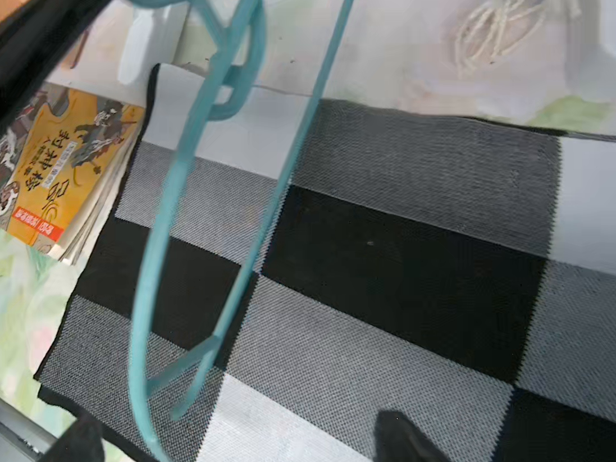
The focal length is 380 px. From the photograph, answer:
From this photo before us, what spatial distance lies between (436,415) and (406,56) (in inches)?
9.94

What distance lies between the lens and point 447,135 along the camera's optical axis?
0.997 feet

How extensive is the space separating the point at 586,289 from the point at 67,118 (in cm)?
47.3

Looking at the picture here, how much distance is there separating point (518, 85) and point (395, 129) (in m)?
0.09

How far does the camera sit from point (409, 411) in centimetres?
26.3

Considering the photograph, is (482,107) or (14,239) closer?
(482,107)

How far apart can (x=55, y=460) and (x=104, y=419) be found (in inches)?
10.32

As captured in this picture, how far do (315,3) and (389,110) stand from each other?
14.0 centimetres

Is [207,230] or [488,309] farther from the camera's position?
[207,230]

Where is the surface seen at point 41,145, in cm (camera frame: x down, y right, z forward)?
(-9.0, -30.1, 37.4)

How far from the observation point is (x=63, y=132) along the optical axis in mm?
376

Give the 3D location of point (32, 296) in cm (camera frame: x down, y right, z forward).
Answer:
(6.3, -27.8, 33.7)

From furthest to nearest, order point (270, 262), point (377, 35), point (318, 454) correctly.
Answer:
point (377, 35), point (270, 262), point (318, 454)

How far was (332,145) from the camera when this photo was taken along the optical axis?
31.7cm

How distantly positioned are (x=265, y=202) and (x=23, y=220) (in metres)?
0.25

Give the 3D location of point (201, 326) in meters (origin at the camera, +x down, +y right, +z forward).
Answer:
(0.071, -0.085, 0.291)

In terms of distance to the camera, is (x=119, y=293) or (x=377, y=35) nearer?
(x=119, y=293)

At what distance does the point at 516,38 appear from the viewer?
32.1 centimetres

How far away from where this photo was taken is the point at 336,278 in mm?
288

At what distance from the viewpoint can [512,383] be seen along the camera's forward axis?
0.26 meters

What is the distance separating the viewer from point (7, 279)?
350mm

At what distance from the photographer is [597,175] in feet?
0.92

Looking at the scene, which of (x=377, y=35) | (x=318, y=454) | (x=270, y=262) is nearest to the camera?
(x=318, y=454)
